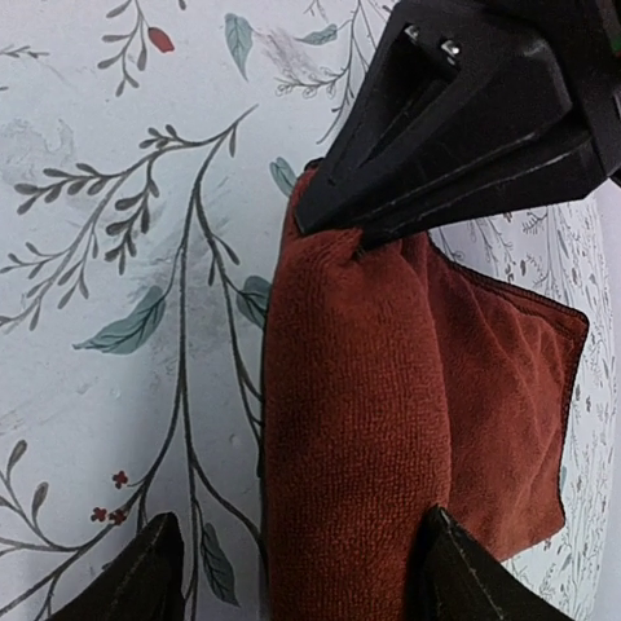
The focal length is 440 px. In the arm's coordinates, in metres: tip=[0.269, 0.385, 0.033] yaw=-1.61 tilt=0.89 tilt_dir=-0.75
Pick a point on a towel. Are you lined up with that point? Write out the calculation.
Towel: pixel (419, 374)
Spot straight below the gripper: (300, 532)
Error right in the image ≈ 0.026 m
Error up in the image ≈ 0.036 m
Image right, in the arm's axes = (cos(yaw), sin(yaw)) = (cos(-1.61), sin(-1.61)) = (-0.039, -0.999)
Image up, in the arm's axes = (-sin(yaw), cos(yaw)) = (0.999, -0.039)
Move = error right × image right + error up × image up = 0.026 × (-0.039, -0.999) + 0.036 × (0.999, -0.039) = (0.035, -0.027) m
New position = tip + move = (0.269, 0.385) + (0.035, -0.027) = (0.304, 0.358) m
Distance to move = √(0.035² + (-0.027)²) = 0.044 m
Lined up (within 0.02 m)? 0.044 ≥ 0.02, so no
